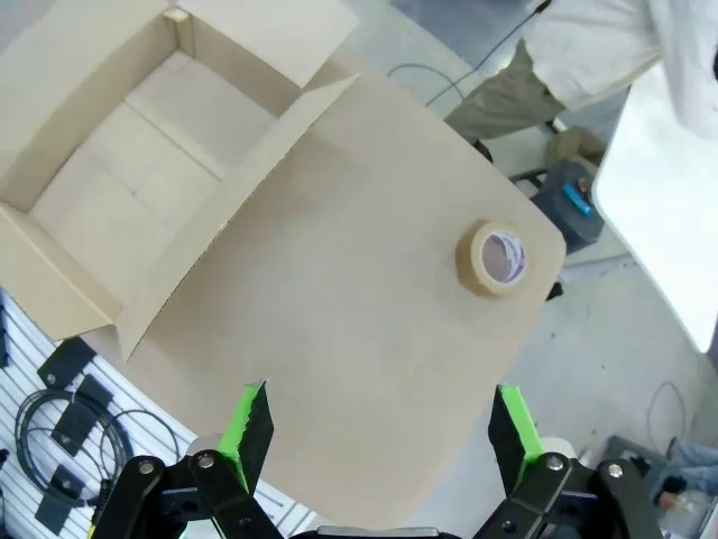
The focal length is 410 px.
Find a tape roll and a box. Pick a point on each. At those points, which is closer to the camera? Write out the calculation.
Tape roll: at (491, 257), depth ≈ 60.3 cm
Box: at (148, 112), depth ≈ 50.7 cm
Depths: 50.7 < 60.3
Answer: box
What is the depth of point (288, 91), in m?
0.481
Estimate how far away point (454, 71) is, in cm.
171.2
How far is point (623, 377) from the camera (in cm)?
181.9
